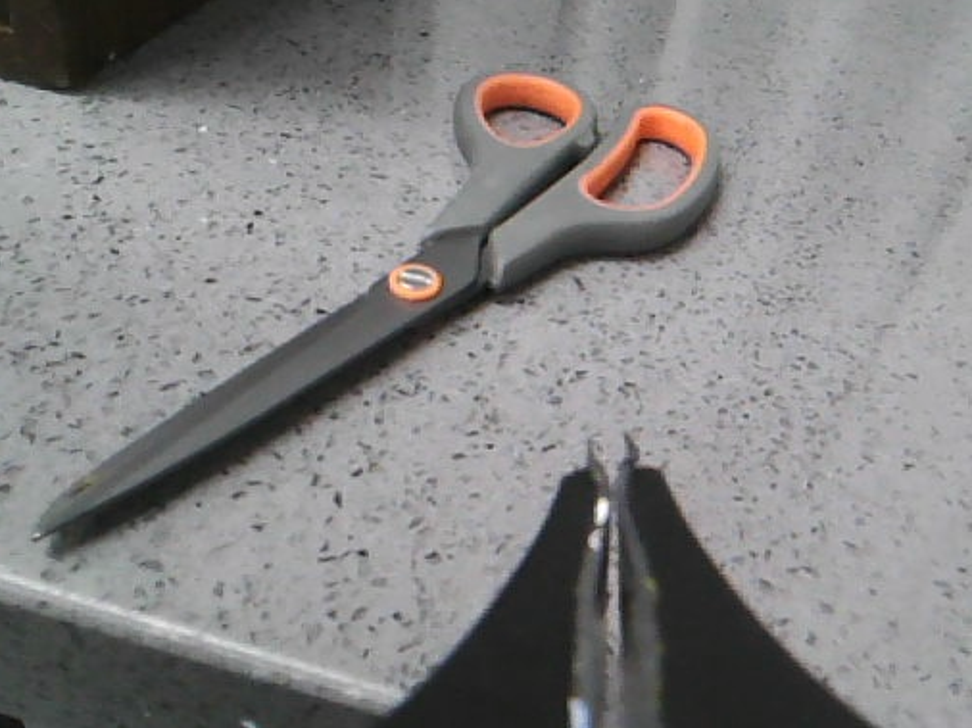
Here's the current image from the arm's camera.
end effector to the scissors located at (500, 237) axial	125 millimetres.
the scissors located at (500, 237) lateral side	Left.
